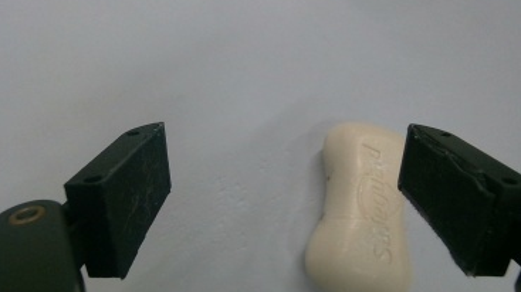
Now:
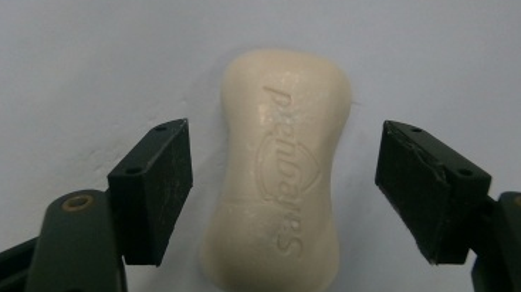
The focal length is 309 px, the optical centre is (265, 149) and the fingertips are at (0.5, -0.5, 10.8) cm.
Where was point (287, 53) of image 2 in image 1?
[373, 125]
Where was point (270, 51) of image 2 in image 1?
[361, 123]
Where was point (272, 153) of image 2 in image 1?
[369, 187]
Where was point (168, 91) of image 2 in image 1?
[276, 143]
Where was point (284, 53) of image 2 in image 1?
[371, 125]
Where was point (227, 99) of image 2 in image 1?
[331, 150]
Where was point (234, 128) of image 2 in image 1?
[339, 169]
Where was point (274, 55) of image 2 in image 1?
[366, 126]
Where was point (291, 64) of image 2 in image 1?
[379, 132]
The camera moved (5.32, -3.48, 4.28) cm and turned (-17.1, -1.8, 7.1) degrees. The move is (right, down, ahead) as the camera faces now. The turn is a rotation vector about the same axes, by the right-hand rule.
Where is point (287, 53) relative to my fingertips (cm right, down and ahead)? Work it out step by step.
Same point in image 1: (373, 125)
Lens distortion: small
Without the rotation = (373, 125) rotated by (17.1, 1.8, -7.1) degrees = (383, 11)
Parallax in x = 383 - 287 = 96 px
Pixels from centre = 383 - 265 = 118 px
Depth = (focal length · move right - pixels from centre · move ahead) / parallax = (309 · 5.32 - 118 · 4.28) / 96 = (1643.88 - 505.04) / 96 = 1138.84 / 96 = 11.9 cm
Right of the camera = (x - centre x) · depth / focal length = (287 - 265) · 11.9 / 309 = 0.8 cm
Down from the camera = (y - centre y) · depth / focal length = (53 - 149) · 11.9 / 309 = -3.7 cm
Offset = (right, down, depth) - fingertips = (0.8, -3.7, 11.9) - (0.5, -0.5, 10.8) = (0.3, -3.2, 1.1) cm
Between the fingers? no
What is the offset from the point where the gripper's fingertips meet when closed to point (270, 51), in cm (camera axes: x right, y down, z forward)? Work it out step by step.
Same point in image 1: (361, 123)
Lens distortion: small
Without the rotation = (361, 123) rotated by (17.1, 1.8, -7.1) degrees = (370, 10)
Parallax in x = 370 - 270 = 100 px
Pixels from centre = 370 - 265 = 105 px
Depth = (focal length · move right - pixels from centre · move ahead) / parallax = (309 · 5.32 - 105 · 4.28) / 100 = (1643.88 - 449.4) / 100 = 1194.48 / 100 = 11.9 cm
Right of the camera = (x - centre x) · depth / focal length = (270 - 265) · 11.9 / 309 = 0.2 cm
Down from the camera = (y - centre y) · depth / focal length = (51 - 149) · 11.9 / 309 = -3.8 cm
Offset = (right, down, depth) - fingertips = (0.2, -3.8, 11.9) - (0.5, -0.5, 10.8) = (-0.3, -3.3, 1.1) cm
Between the fingers? no
